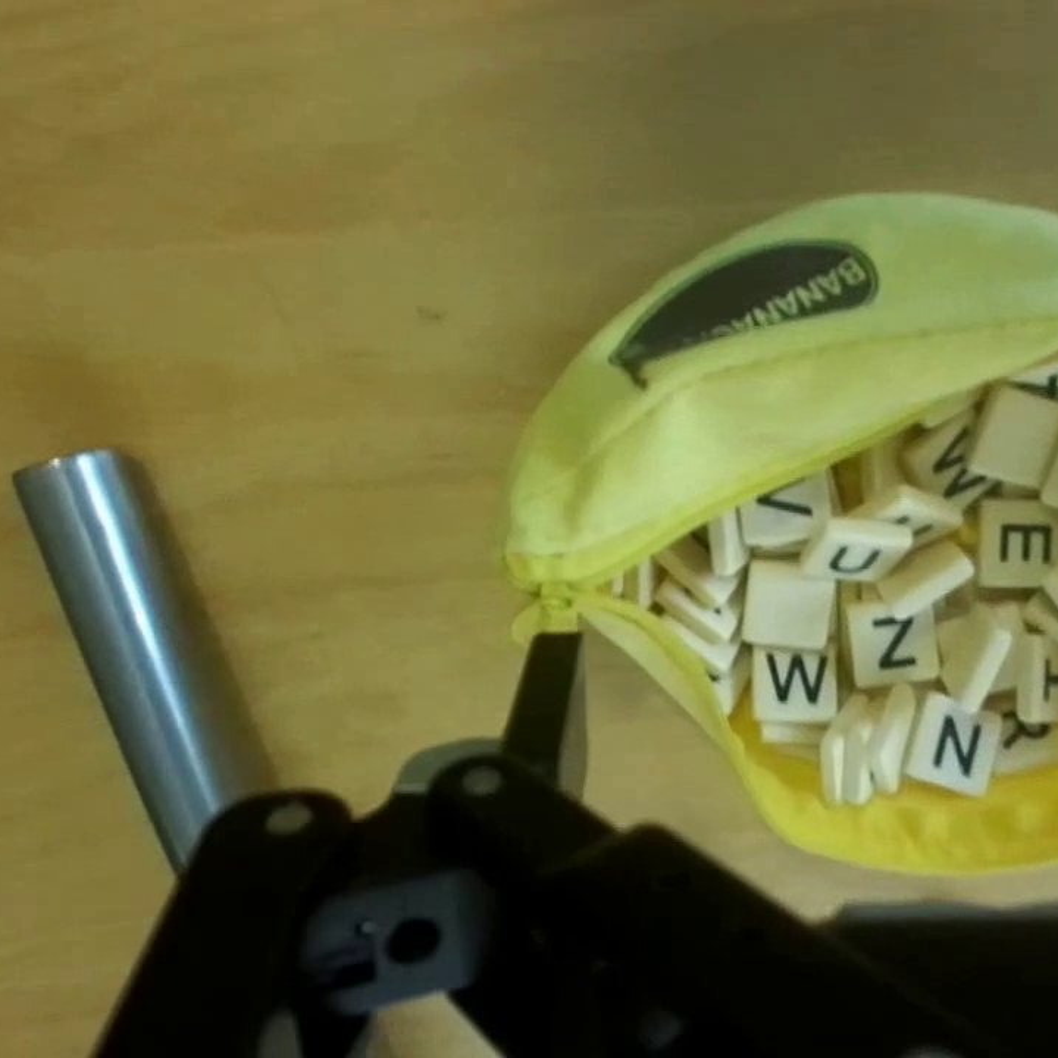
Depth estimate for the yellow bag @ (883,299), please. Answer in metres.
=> 0.194 m.
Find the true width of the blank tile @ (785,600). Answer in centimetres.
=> 1.9 cm.
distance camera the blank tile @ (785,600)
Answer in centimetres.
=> 23.1 cm.
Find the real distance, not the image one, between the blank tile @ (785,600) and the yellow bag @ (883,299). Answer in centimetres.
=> 6.9 cm.
